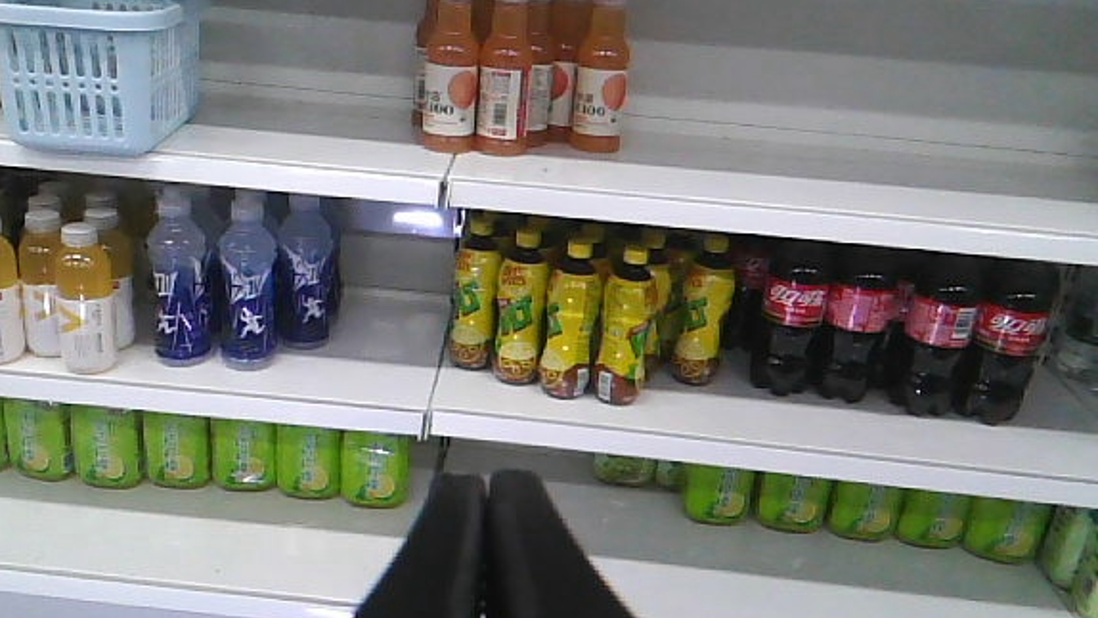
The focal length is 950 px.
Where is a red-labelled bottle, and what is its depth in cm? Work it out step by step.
Position in the image: (1018, 295)
Opposite edges: (975, 331), (1039, 350)
Apparent span = sqrt((1039 - 975)^2 + (350 - 331)^2) = 67 px
Actual span: about 8.1 cm
Depth = focal length * actual span / apparent span = 950 * 8.1 / 67 = 114.9 cm
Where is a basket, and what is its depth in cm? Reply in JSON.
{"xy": [92, 56], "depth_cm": 98.0}
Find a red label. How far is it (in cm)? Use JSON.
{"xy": [1014, 333], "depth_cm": 117.5}
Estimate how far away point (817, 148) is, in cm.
130.7
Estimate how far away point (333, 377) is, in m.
1.238
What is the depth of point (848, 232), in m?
1.030
